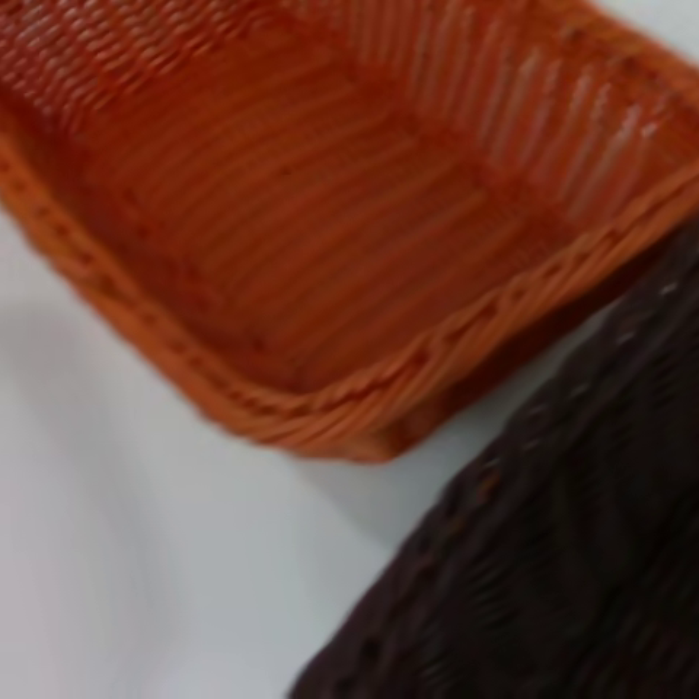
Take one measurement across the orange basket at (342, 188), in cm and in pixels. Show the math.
Physical span ≈ 18.9 cm
Edge pixels: (22, 230), (670, 230)
Span in the image = 670 - 22 = 648 px
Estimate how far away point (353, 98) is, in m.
0.395
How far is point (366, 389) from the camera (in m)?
0.221
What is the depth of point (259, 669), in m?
0.271
